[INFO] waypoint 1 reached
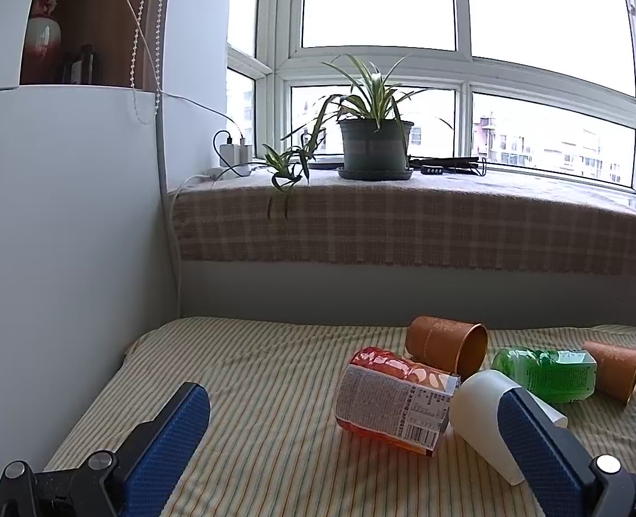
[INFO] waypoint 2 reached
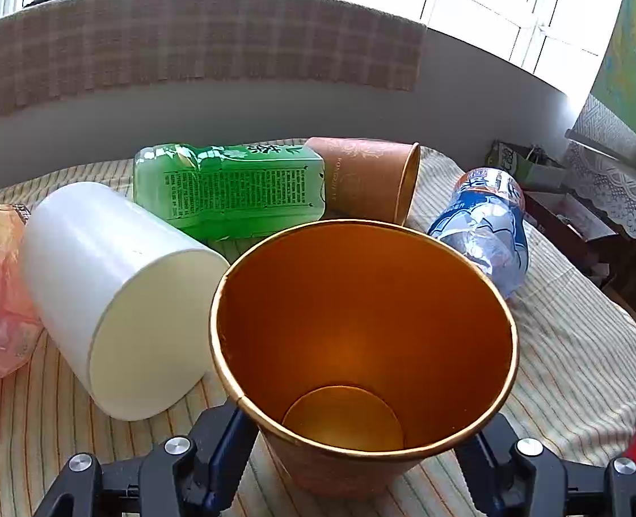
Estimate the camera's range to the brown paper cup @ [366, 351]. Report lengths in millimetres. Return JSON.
{"result_mm": 126}
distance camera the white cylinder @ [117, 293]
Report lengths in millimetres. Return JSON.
{"result_mm": 88}
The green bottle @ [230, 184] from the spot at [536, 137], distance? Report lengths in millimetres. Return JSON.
{"result_mm": 877}
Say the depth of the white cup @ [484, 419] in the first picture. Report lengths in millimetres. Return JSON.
{"result_mm": 243}
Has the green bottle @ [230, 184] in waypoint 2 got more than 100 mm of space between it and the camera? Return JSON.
{"result": true}
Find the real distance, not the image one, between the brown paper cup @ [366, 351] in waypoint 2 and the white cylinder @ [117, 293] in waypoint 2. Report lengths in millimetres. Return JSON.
{"result_mm": 88}
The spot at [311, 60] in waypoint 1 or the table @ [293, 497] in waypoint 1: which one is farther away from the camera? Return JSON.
{"result": "spot at [311, 60] in waypoint 1"}
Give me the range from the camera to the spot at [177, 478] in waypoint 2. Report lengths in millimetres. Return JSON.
{"result_mm": 60}
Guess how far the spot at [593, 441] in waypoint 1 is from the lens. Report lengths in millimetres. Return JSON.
{"result_mm": 238}
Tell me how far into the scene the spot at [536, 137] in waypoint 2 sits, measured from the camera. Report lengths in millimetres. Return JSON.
{"result_mm": 751}
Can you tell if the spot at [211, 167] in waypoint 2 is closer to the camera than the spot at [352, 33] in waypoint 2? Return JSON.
{"result": true}
